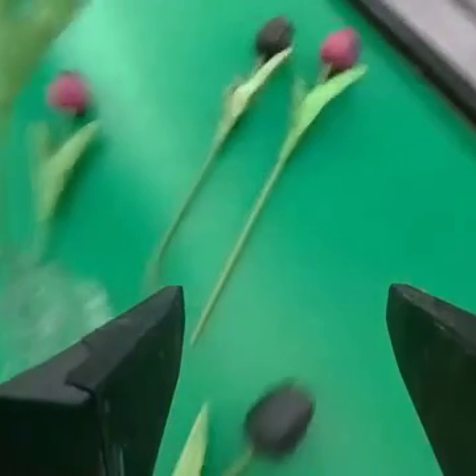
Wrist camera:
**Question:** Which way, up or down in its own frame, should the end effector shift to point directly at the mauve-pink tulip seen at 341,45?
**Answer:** up

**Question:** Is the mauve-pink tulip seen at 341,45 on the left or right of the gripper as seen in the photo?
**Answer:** right

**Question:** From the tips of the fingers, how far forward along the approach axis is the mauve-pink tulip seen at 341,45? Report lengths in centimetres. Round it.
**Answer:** 34

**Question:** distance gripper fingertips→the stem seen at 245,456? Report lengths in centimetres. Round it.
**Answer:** 20

